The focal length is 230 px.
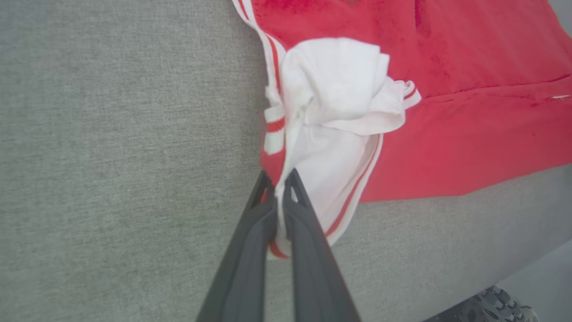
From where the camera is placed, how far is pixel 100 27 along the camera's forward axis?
0.141 m

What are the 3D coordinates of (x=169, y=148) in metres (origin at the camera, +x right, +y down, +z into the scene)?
(-0.072, -0.008, 0.143)

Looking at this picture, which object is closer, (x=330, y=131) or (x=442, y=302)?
(x=330, y=131)

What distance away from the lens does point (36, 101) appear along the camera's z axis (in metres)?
0.128

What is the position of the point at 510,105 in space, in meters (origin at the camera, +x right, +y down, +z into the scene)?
(0.224, -0.055, 0.218)

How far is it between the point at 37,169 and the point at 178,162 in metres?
0.076

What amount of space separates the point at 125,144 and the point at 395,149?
7.32 inches

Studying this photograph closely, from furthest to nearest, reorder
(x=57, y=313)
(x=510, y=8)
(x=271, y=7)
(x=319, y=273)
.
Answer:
1. (x=510, y=8)
2. (x=271, y=7)
3. (x=57, y=313)
4. (x=319, y=273)

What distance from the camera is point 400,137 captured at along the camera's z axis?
17.9 centimetres

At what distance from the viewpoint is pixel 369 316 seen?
0.593 ft

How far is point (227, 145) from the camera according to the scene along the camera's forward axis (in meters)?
0.152

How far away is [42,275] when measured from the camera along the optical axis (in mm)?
122

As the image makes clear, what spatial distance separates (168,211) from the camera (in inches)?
5.51

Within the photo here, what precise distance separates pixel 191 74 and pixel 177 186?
2.91 inches

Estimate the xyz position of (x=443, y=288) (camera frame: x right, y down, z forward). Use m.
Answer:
(0.142, 0.116, 0.204)

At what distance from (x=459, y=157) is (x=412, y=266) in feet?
0.340

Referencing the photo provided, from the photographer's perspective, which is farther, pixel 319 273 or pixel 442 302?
pixel 442 302

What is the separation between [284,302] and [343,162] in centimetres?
10.6

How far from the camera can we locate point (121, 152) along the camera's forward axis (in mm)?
136

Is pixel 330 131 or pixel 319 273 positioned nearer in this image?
pixel 319 273

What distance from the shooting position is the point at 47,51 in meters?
0.133

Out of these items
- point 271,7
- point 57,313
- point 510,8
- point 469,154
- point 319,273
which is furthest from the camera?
point 510,8

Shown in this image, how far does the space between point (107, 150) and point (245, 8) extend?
13.0 cm
